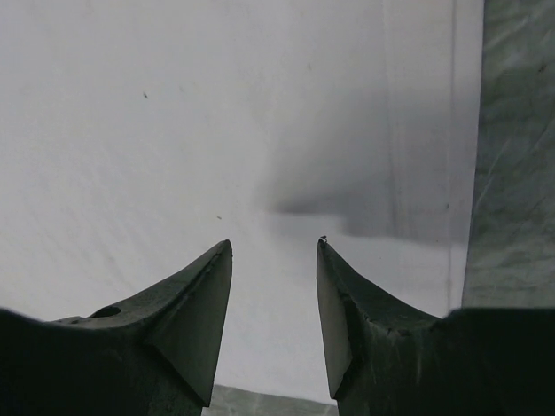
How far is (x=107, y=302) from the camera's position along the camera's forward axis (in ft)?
0.851

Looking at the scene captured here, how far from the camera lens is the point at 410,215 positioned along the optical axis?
149 millimetres

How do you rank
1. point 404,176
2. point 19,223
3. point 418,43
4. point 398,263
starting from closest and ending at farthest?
point 418,43, point 404,176, point 398,263, point 19,223

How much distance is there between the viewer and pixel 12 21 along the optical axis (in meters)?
0.156

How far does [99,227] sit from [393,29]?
0.192 m

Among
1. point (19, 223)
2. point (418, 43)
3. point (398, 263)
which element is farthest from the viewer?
point (19, 223)

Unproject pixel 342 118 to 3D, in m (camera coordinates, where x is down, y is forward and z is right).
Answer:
(-0.035, 0.135, 0.025)

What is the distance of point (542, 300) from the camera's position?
152mm

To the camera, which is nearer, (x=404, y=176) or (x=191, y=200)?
(x=404, y=176)

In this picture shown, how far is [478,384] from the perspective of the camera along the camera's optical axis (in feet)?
0.099

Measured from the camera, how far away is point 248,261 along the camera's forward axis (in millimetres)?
192

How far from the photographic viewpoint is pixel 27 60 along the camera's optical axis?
0.165m

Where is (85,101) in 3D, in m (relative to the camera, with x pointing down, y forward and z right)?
(-0.051, 0.168, -0.092)

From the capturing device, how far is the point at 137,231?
0.206 metres

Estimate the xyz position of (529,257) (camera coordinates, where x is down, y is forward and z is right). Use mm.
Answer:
(21, 143, 106)

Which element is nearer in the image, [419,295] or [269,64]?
[269,64]

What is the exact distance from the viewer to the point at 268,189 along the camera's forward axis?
0.537 feet

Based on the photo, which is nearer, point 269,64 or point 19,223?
point 269,64

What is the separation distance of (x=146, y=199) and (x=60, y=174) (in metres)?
0.056

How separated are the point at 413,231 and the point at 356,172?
0.037m

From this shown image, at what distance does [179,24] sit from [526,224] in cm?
15.8

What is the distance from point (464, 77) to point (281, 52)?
2.55 inches

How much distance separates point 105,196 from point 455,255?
0.607ft
